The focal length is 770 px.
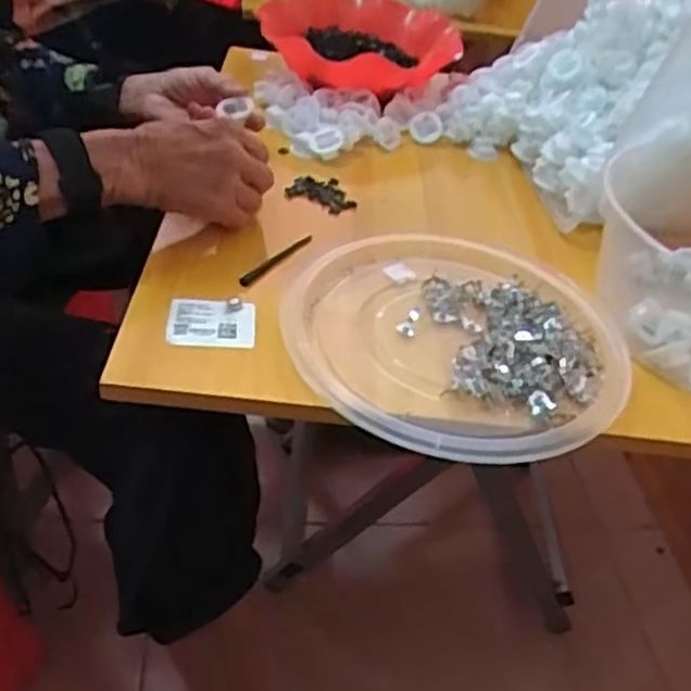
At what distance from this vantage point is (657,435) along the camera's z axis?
501 millimetres

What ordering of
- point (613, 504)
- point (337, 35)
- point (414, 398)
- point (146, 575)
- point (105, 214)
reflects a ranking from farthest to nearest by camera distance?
point (613, 504)
point (337, 35)
point (146, 575)
point (105, 214)
point (414, 398)

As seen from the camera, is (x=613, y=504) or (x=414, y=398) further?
(x=613, y=504)

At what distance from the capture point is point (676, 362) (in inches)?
21.25

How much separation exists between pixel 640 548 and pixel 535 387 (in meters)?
0.68

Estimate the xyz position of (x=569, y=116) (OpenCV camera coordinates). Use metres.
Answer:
(0.219, -0.223, 0.749)

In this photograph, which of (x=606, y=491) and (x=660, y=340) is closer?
(x=660, y=340)

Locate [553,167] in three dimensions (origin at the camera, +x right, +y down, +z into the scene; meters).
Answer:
(0.193, -0.165, 0.713)

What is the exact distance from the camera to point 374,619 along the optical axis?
1036 millimetres

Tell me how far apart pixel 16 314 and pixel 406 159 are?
43.3cm

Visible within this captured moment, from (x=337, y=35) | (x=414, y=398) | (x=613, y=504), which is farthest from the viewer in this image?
(x=613, y=504)

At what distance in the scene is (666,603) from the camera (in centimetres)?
102.3

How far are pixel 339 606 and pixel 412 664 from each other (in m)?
0.12

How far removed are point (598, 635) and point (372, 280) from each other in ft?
2.20

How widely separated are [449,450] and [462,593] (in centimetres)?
64.3

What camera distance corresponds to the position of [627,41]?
75.7cm

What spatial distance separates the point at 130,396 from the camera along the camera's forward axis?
1.561ft

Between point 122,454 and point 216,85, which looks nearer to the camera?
point 122,454

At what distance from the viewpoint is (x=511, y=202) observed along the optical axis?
0.77m

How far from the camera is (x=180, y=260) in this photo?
1.986 feet

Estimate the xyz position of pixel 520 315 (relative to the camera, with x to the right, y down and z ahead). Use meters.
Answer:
(0.128, -0.022, 0.563)

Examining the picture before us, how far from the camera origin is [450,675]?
101.7 cm

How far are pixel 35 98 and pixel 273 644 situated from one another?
2.437 ft
